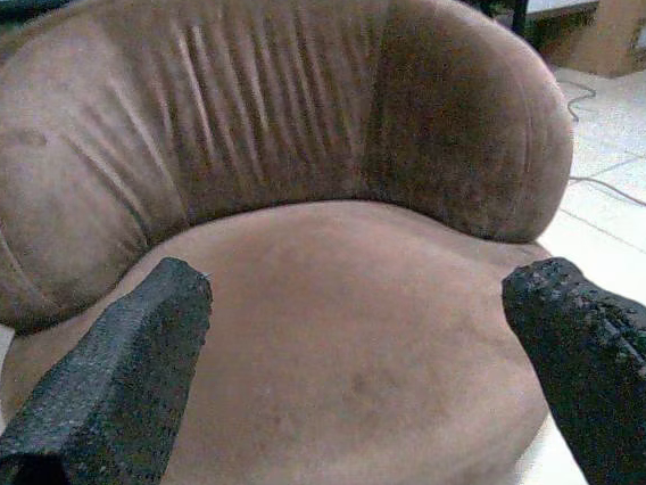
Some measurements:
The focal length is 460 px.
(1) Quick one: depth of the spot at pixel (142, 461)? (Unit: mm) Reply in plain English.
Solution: It's about 68 millimetres away.
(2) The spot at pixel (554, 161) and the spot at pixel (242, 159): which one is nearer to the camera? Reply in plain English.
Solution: The spot at pixel (554, 161) is closer to the camera.
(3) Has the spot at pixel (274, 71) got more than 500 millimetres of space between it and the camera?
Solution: yes
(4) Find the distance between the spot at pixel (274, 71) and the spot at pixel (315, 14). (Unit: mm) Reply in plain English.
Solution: Approximately 114 millimetres.
